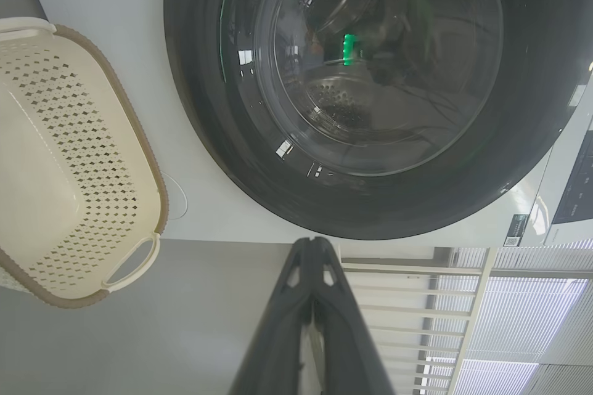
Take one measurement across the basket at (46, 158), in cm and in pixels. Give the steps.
Physical span ≈ 28.0 cm
Edge pixels: (46, 22), (46, 302)
Span in the image = 302 − 22 = 280 px
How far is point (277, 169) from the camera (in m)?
0.415
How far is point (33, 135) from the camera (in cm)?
39.5
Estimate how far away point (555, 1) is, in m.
0.266
